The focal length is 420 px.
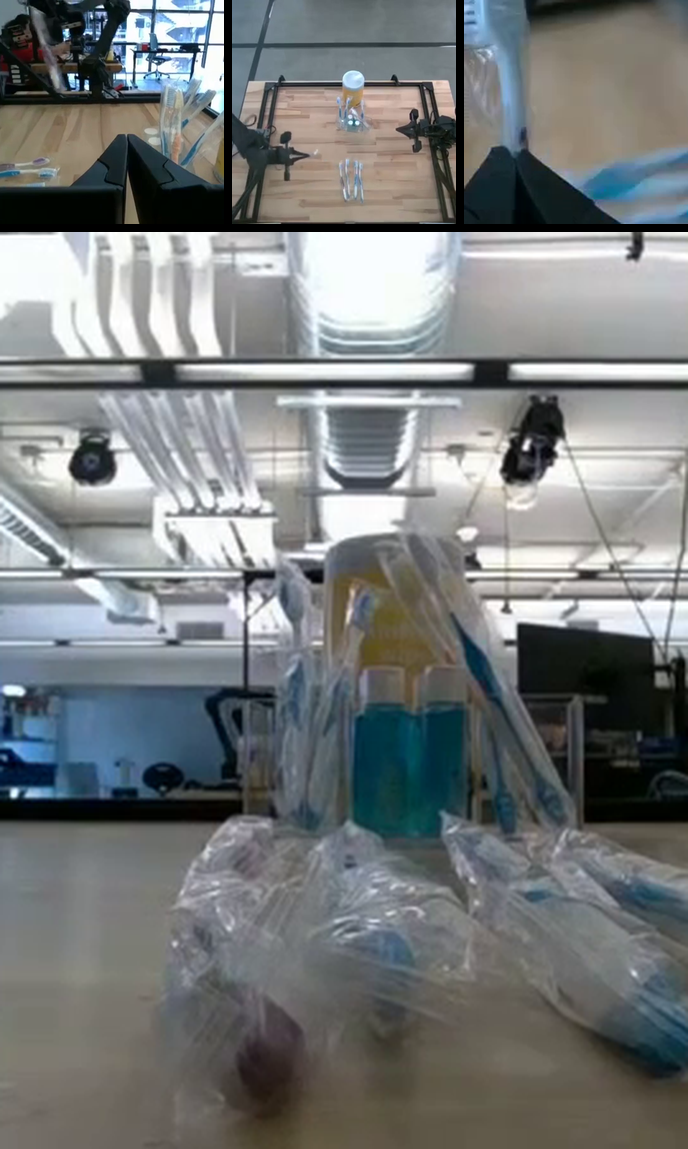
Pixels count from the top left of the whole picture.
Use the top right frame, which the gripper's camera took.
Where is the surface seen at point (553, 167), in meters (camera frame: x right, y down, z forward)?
(-0.030, 0.069, 0.536)

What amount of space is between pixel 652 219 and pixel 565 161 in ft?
0.421

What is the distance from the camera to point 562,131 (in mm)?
600

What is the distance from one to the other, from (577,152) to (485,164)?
471 millimetres

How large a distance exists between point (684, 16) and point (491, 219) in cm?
85.1

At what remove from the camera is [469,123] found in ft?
2.000

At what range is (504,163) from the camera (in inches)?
3.78

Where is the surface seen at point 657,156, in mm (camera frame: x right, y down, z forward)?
(96, 54, 564)

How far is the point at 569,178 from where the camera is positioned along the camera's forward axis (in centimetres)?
52.1

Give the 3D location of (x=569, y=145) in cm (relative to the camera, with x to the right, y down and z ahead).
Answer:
(-1.1, 4.5, 57.5)

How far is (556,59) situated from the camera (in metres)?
0.785

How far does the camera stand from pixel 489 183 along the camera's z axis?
3.30 inches

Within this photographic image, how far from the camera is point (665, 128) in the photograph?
61.4 cm

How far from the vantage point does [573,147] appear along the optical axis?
573 mm

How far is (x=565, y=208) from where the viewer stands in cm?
7.5
